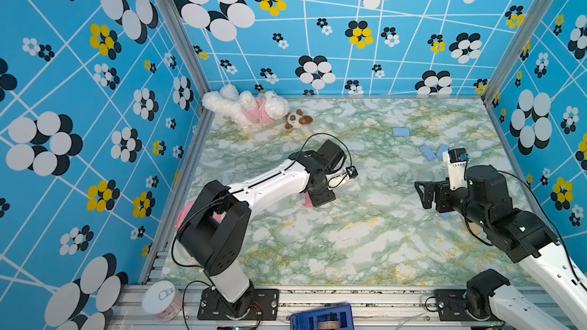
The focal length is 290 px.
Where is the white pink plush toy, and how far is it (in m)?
(245, 109), 1.036 m
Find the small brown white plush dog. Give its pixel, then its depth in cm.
(296, 119), 111.2 cm
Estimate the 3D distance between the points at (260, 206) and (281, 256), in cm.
39.4
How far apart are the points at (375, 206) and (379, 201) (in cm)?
2.7
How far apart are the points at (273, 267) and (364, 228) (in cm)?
28.2
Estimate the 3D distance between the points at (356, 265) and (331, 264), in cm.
6.9
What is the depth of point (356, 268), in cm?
81.2
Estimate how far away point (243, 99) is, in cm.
100.0
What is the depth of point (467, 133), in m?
1.108
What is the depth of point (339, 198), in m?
0.944
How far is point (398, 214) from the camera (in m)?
0.909
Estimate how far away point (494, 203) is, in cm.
54.2
